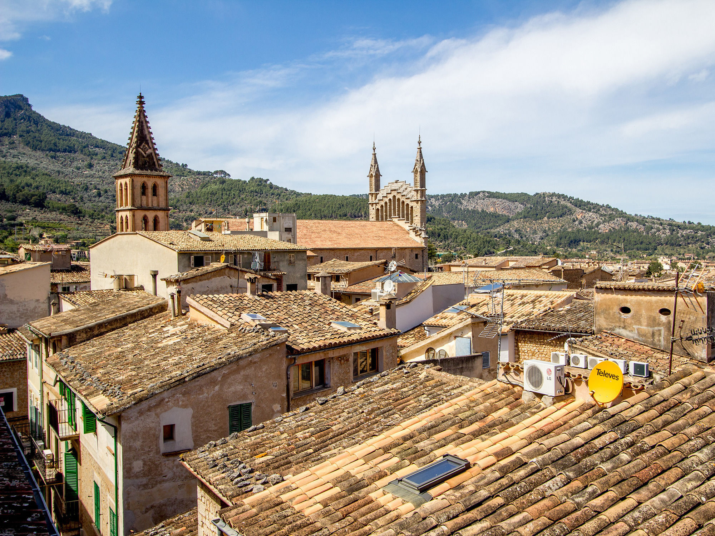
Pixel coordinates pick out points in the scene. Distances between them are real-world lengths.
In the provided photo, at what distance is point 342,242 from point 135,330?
45.7 meters

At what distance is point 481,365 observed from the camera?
640 inches

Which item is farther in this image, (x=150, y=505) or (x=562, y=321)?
(x=562, y=321)

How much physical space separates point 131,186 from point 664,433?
1868 inches

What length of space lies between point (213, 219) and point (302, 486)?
4514 cm

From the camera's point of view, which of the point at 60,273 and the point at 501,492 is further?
the point at 60,273

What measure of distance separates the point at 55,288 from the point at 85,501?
69.9 feet

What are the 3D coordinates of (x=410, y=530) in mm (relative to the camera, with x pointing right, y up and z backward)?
(491, -2425, -5176)

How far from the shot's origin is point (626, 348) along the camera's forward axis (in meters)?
14.9

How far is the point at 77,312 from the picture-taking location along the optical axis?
19859 mm

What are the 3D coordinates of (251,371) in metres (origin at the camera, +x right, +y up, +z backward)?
(-2.34, -2.27, -12.30)

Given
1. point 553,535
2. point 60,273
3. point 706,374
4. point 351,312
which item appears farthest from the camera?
point 60,273

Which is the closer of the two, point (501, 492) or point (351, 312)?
point (501, 492)

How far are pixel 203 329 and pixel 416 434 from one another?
9167 millimetres

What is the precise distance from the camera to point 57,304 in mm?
25266

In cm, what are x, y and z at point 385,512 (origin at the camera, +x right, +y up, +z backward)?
(29, -250, -571)

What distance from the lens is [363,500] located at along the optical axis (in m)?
6.03

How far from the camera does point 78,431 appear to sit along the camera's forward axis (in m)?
14.8

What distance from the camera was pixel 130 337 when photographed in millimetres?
16297

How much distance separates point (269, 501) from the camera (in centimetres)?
640

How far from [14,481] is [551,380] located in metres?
9.79

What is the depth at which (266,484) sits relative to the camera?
689 centimetres

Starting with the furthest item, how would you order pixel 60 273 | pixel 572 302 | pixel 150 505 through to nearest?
pixel 60 273
pixel 572 302
pixel 150 505
